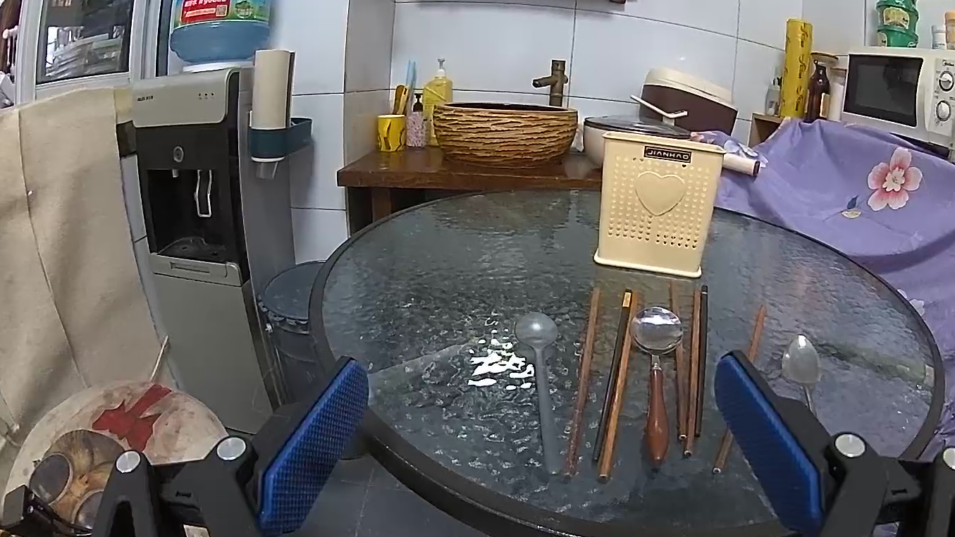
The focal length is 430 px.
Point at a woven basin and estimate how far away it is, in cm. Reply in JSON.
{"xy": [482, 134], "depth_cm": 98.3}
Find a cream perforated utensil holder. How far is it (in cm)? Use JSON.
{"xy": [658, 185], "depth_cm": 47.8}
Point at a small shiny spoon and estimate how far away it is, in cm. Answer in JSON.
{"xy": [537, 331], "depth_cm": 35.7}
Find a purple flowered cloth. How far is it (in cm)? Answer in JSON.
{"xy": [897, 226], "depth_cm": 69.0}
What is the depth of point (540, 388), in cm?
30.0
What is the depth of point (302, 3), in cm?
84.9
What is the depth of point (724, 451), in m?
0.24
